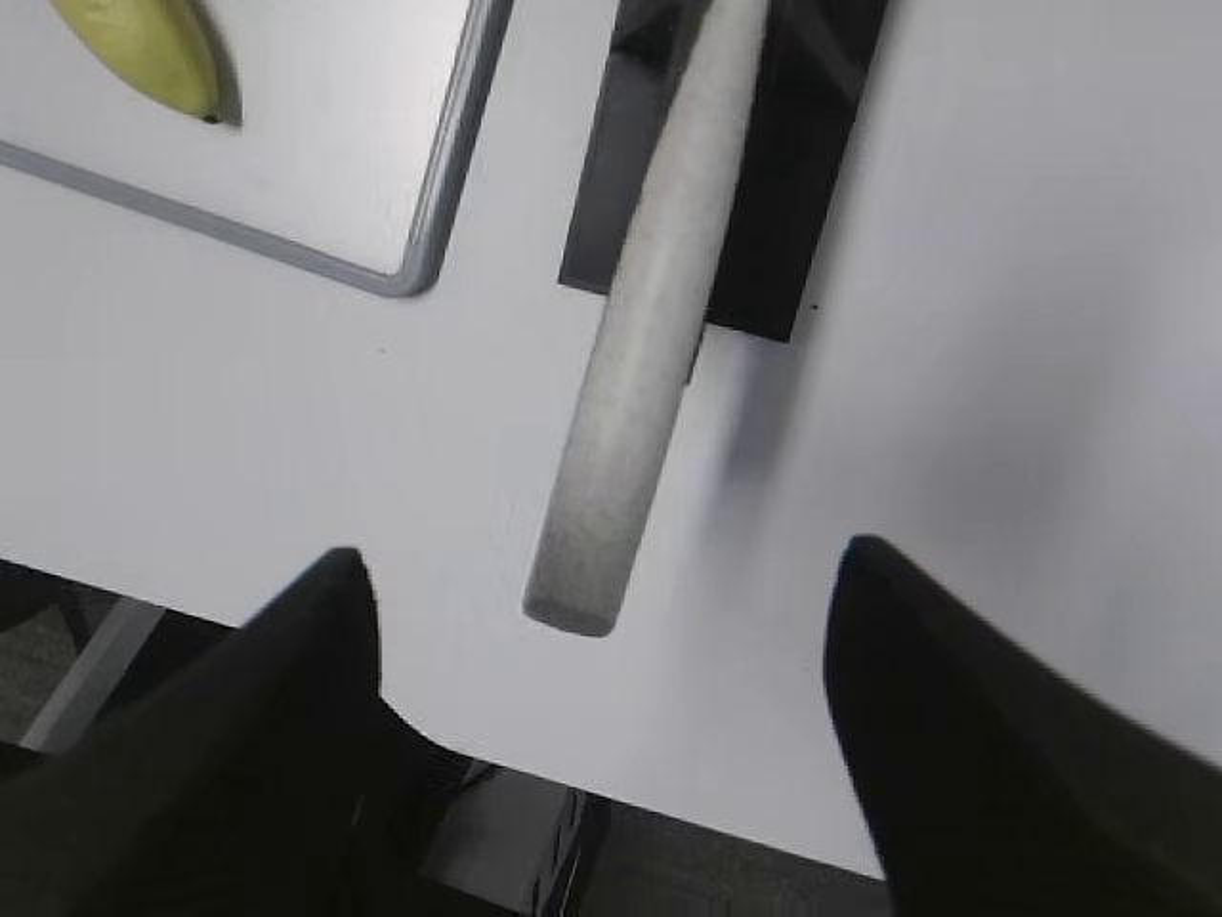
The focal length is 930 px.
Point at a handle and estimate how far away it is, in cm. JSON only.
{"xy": [652, 329], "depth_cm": 16.4}
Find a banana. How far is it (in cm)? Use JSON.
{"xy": [149, 39], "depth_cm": 27.3}
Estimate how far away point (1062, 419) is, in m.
0.304
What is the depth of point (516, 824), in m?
0.756
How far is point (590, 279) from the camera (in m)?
0.307
